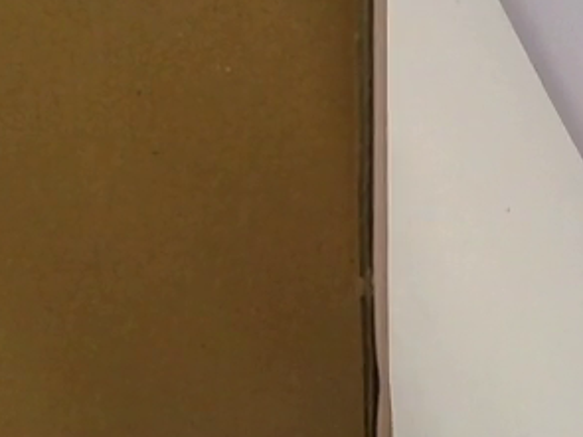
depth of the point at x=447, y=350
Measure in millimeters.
325
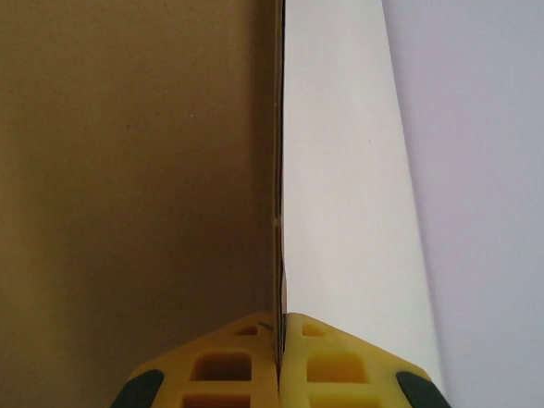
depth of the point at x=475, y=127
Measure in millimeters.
397
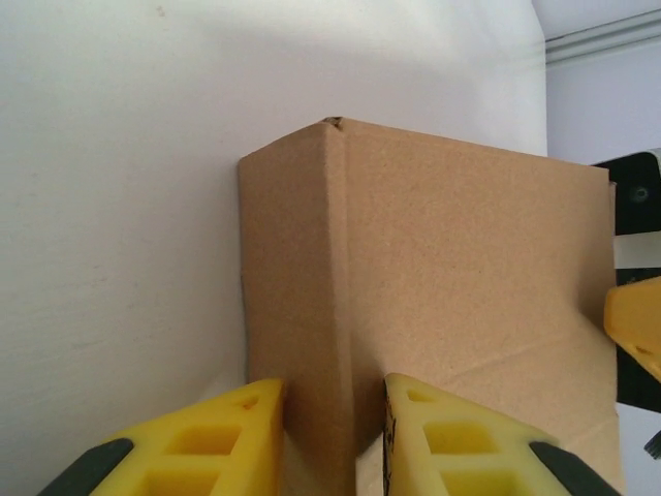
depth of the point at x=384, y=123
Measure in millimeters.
176
